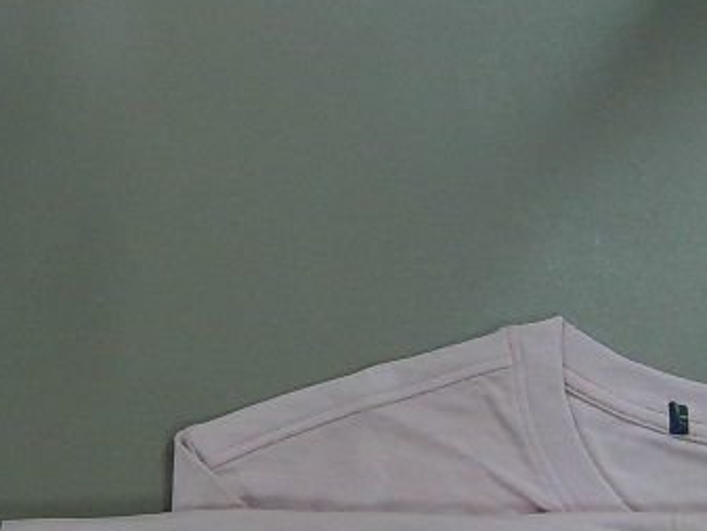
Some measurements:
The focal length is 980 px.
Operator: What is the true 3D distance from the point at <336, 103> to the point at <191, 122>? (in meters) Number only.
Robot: 0.06
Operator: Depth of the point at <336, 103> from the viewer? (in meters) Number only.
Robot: 0.40
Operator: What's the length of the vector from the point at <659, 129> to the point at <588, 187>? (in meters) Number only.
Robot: 0.05
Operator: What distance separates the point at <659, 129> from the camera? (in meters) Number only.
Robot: 0.44
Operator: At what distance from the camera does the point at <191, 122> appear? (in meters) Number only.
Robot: 0.39
